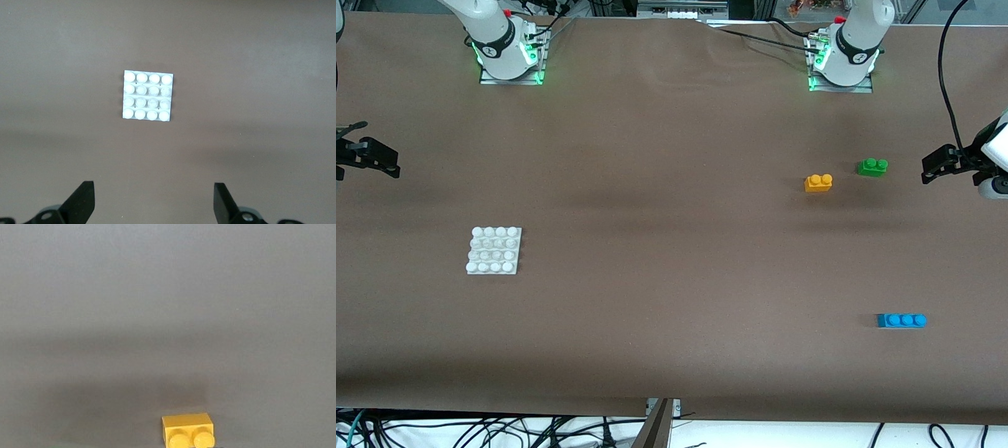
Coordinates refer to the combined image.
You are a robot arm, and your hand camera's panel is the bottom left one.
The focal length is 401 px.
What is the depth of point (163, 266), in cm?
52.0
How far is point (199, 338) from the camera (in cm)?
53.2
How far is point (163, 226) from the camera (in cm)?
51.3
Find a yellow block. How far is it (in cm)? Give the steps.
Pixel: (189, 430)
Opposite edges: (163, 435), (214, 431)
Size in pixels = sqrt((214 - 163)**2 + (435 - 431)**2) = 51 px
Actual size ~ 6.4 cm
Distance = focal length * actual size / size in pixels = 401 * 6.4 / 51 = 50.3 cm
